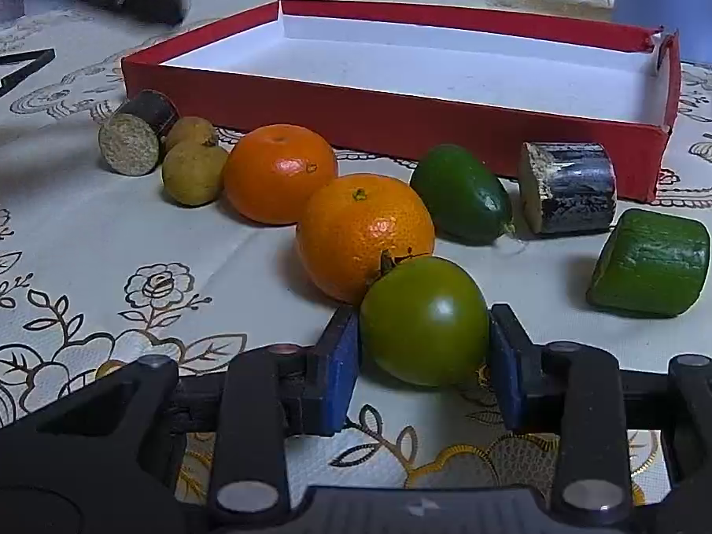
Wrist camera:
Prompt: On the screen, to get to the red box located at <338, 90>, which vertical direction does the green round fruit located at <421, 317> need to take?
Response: Up.

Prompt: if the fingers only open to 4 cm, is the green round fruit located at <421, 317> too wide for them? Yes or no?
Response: No.

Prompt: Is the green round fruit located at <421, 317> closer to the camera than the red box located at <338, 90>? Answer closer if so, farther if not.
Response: Closer.

